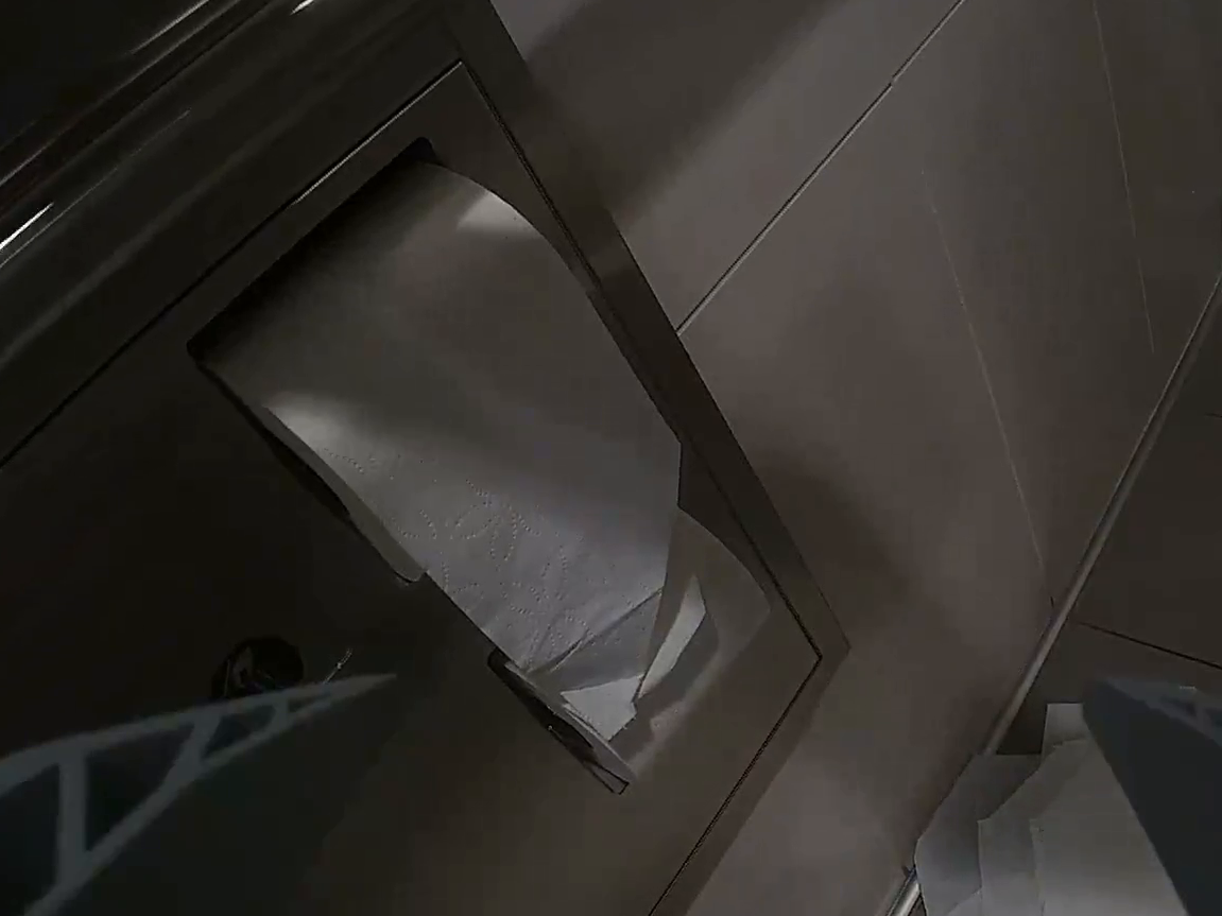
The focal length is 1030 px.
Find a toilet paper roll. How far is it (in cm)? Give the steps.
Pixel: (466, 470)
Opposite edges: (400, 571), (624, 355)
Size in the image = sqrt((624 - 400)^2 + (571 - 355)^2) = 311 px
Real size: about 12.5 cm
Depth = focal length * real size / size in the image = 1030 * 12.5 / 311 = 41.4 cm
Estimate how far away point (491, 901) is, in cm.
51.4
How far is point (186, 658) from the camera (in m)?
0.372
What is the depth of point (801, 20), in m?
0.577
